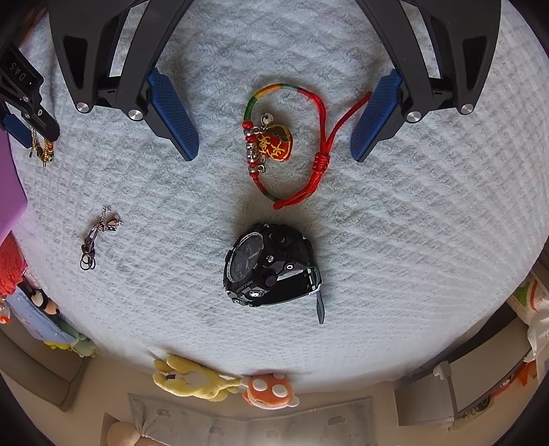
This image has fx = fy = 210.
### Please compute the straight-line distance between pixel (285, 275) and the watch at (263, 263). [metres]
0.058 m

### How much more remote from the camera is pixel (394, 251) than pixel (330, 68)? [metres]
0.070 m

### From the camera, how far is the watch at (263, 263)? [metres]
0.122 m

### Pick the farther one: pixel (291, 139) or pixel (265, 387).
pixel (265, 387)

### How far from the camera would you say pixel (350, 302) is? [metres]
0.200 m

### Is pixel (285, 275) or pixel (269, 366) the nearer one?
pixel (285, 275)

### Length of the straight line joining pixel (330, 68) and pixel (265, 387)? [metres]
0.551 m

